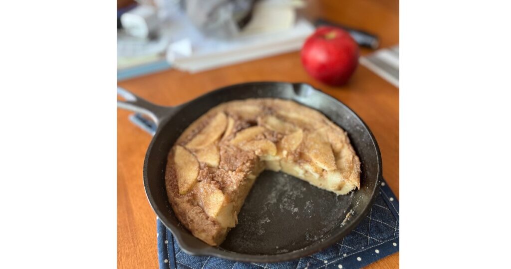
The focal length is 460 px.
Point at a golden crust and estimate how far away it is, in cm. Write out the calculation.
Pixel: (249, 155)
Endpoints: (166, 186), (344, 132)
Span in pixels = √((344 − 166)² + (186 − 132)²) = 186 px
True span ≈ 21.6 cm
Depth = focal length × true span / span in pixels = 460 × 21.6 / 186 = 53.4 cm
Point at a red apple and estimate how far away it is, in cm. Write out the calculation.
Pixel: (330, 55)
Endpoints: (316, 29), (345, 82)
Span in pixels = √((345 − 316)² + (82 − 29)²) = 60 px
True span ≈ 8.8 cm
Depth = focal length × true span / span in pixels = 460 × 8.8 / 60 = 67.5 cm
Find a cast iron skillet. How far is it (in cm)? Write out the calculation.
Pixel: (273, 194)
Endpoints: (118, 104), (369, 209)
Span in pixels = √((369 − 118)² + (209 − 104)²) = 272 px
True span ≈ 29.6 cm
Depth = focal length × true span / span in pixels = 460 × 29.6 / 272 = 50.1 cm
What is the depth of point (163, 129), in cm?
55.3
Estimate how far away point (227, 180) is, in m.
0.51
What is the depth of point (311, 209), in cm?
50.3
